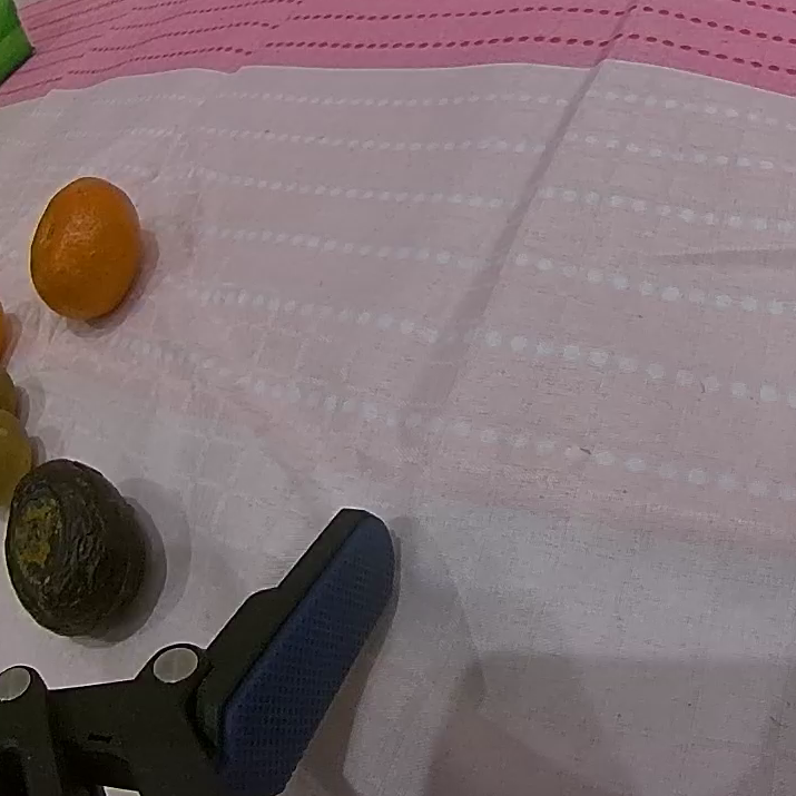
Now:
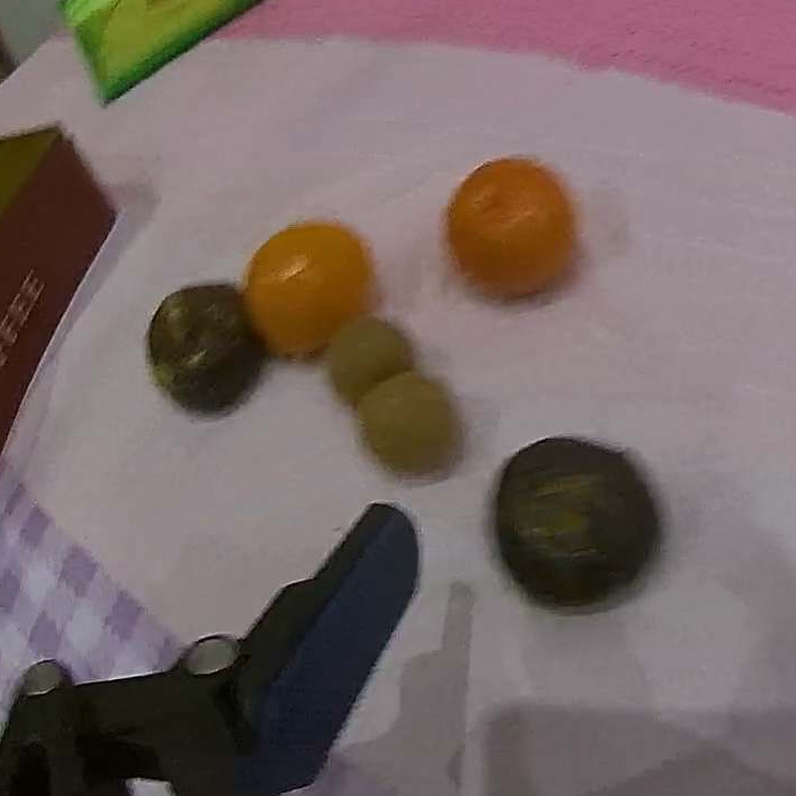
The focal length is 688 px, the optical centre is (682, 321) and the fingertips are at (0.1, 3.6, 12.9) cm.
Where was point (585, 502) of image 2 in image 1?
[50, 527]
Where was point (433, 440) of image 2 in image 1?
out of view
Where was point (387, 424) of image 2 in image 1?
out of view
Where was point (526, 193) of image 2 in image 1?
[75, 217]
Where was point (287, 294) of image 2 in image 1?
out of view
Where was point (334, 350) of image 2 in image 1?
out of view
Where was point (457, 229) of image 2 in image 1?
[35, 264]
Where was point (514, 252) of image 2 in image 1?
[69, 277]
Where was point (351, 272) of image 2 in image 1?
out of view
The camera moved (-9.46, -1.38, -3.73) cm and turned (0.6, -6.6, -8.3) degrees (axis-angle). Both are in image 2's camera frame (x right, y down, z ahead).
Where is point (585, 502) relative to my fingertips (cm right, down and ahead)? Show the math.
Same point in image 1: (50, 527)
Lens distortion: too large to triangulate
Estimated depth ≈ 13.4 cm
Right of the camera = (x - centre x) · depth / focal length = (585 - 682) · 13.4 / 688 = -1.9 cm
Down from the camera = (y - centre y) · depth / focal length = (502 - 321) · 13.4 / 688 = 3.5 cm
Offset = (right, down, depth) - fingertips = (-1.9, 3.5, 13.4) - (0.1, 3.6, 12.9) = (-2.0, -0.1, 0.5) cm
Would closing now pinch that exact spot? maybe
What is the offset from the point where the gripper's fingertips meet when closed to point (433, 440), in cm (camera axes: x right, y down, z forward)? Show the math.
Same point in image 1: out of view, so can't triangulate
Estimated depth ≈ 15.1 cm
Right of the camera ≈ -5.8 cm
Down from the camera ≈ 2.8 cm
Offset = (right, down, depth) - fingertips = (-5.8, 2.8, 15.1) - (0.1, 3.6, 12.9) = (-5.9, -0.8, 2.2) cm
Would closing now pinch that exact spot? no
